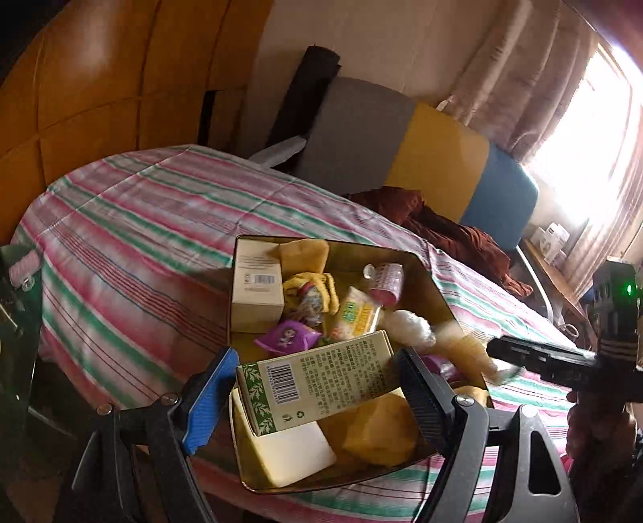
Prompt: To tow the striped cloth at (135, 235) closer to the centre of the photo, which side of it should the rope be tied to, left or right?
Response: Right

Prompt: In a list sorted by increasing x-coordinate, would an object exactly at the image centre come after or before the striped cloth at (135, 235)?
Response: After

